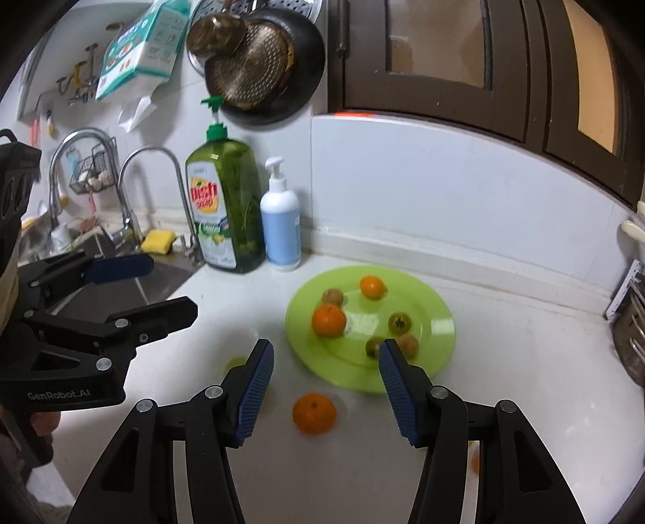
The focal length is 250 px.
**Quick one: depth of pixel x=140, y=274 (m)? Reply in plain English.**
In this image, the depth of pixel x=140, y=274 is roughly 0.153 meters.

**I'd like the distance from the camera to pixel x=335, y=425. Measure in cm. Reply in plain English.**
From the viewpoint of this photo, pixel x=335, y=425 is 21.3 centimeters away.

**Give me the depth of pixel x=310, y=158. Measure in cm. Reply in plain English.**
In this image, the depth of pixel x=310, y=158 is roughly 38.0 centimeters.

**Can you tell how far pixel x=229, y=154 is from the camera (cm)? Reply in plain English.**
The distance between the lens and pixel x=229, y=154 is 30.4 centimeters.

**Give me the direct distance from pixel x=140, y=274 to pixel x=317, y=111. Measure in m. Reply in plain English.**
The segment joining pixel x=140, y=274 and pixel x=317, y=111 has a length of 0.359 meters.

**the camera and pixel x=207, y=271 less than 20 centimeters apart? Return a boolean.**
False

